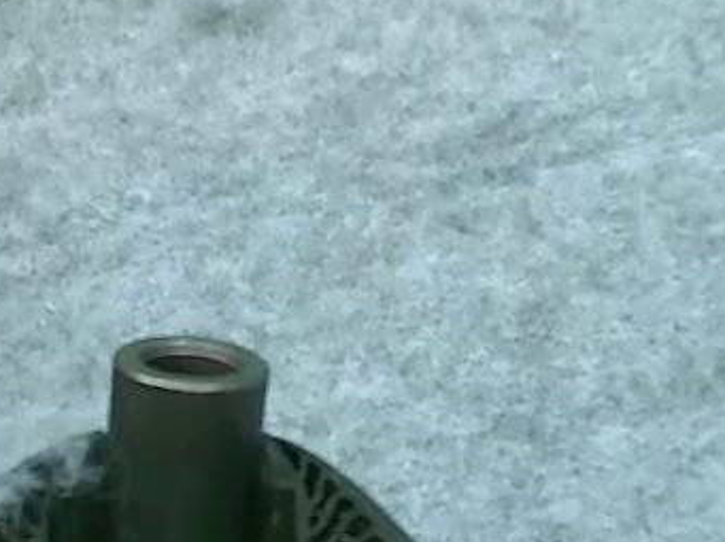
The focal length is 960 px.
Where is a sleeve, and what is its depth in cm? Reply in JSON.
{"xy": [183, 483], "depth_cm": 10.9}
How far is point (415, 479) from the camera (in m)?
0.152
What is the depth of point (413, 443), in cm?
15.4
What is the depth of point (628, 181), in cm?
16.0
